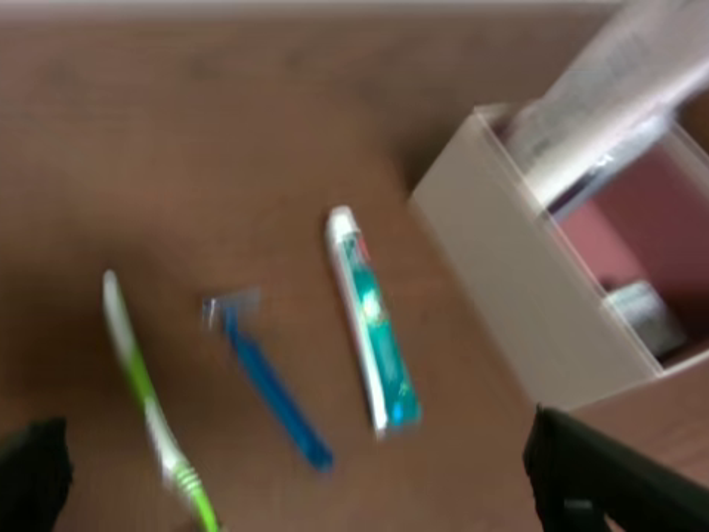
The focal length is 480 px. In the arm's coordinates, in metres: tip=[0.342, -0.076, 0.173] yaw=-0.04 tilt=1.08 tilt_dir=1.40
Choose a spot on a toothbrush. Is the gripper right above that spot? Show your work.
Toothbrush: pixel (177, 472)
Spot straight below the gripper: (197, 530)
Error right in the picture: about -0.013 m
Error up in the picture: about 0.025 m
Picture right, in the arm's axes = (cos(yaw), sin(yaw)) = (cos(-0.04), sin(-0.04)) = (0.999, -0.040)
Picture up, in the arm's axes = (-sin(yaw), cos(yaw)) = (0.040, 0.999)
Move = error right * picture right + error up * picture up = -0.013 * (0.999, -0.040) + 0.025 * (0.040, 0.999) = (-0.012, 0.025) m
Goal = tip + move = (0.342, -0.076) + (-0.012, 0.025) = (0.330, -0.051) m
Distance to move = sqrt((-0.012)^2 + 0.025^2) = 0.028 m
Lined up (within 0.02 m)? 0.028 >= 0.02, so no
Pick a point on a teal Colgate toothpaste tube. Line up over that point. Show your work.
Teal Colgate toothpaste tube: pixel (392, 393)
Spot straight below the gripper: (197, 530)
Error right in the picture: about 0.107 m
Error up in the picture: about 0.076 m
Picture right, in the arm's axes = (cos(yaw), sin(yaw)) = (cos(-0.04), sin(-0.04)) = (0.999, -0.040)
Picture up, in the arm's axes = (-sin(yaw), cos(yaw)) = (0.040, 0.999)
Move = error right * picture right + error up * picture up = 0.107 * (0.999, -0.040) + 0.076 * (0.040, 0.999) = (0.110, 0.072) m
Goal = tip + move = (0.342, -0.076) + (0.110, 0.072) = (0.452, -0.004) m
Distance to move = sqrt(0.110^2 + 0.072^2) = 0.131 m
Lined up to begin with (within 0.02 m)? 0.131 >= 0.02, so no
